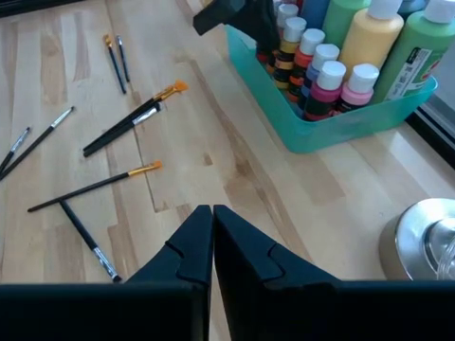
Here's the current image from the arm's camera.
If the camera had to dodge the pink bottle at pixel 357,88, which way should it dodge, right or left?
left

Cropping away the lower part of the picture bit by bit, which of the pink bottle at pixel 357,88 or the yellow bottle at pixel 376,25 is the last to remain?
the yellow bottle

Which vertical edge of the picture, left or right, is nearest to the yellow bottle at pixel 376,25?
right

